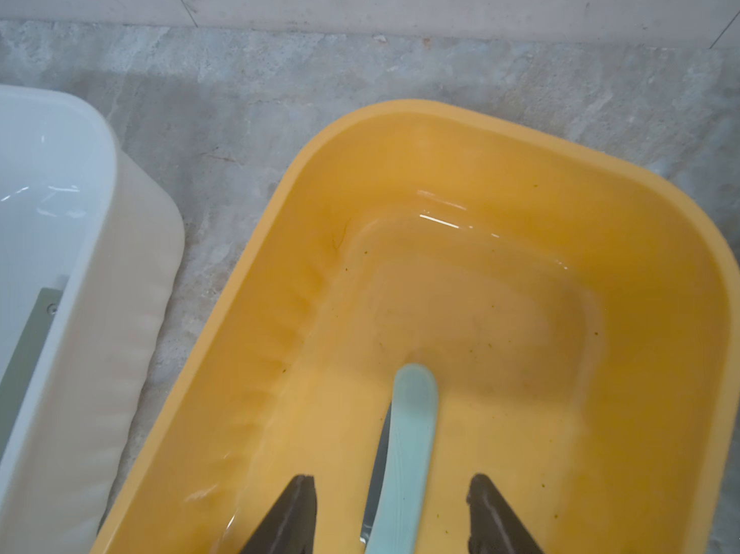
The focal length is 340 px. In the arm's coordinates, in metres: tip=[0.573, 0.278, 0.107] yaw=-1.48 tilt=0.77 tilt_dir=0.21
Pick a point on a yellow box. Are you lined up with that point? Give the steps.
Yellow box: pixel (455, 242)
Spot straight below the gripper: (407, 456)
Error right in the image ≈ 0.026 m
Error up in the image ≈ 0.098 m
Image right, in the arm's axes = (cos(yaw), sin(yaw)) = (cos(-1.48), sin(-1.48)) = (0.091, -0.996)
Image up, in the arm's axes = (-sin(yaw), cos(yaw)) = (0.996, 0.091)
Move = error right · image right + error up · image up = 0.026 · (0.091, -0.996) + 0.098 · (0.996, 0.091) = (0.100, -0.017) m
New position = tip + move = (0.573, 0.278) + (0.100, -0.017) = (0.673, 0.261) m
Length of the move = √(0.100² + (-0.017)²) = 0.101 m
Lined up (within 0.02 m)? 0.101 ≥ 0.02, so no
